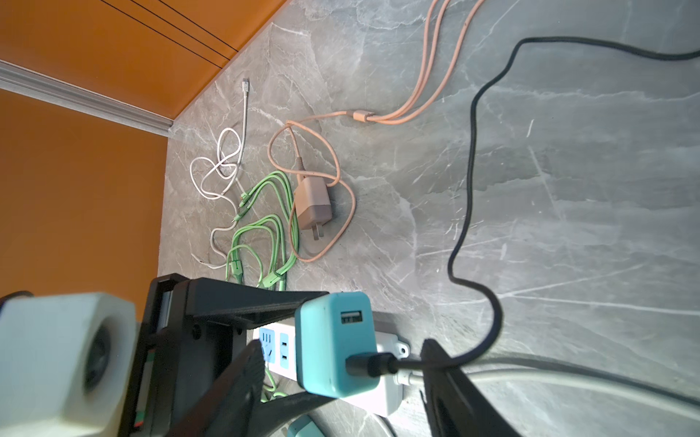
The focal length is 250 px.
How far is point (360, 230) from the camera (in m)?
0.257
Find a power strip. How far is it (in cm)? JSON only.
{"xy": [380, 401], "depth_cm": 19.3}
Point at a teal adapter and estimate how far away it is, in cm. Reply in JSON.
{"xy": [334, 322], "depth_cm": 11.2}
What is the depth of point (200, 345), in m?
0.141
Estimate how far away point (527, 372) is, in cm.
16.1
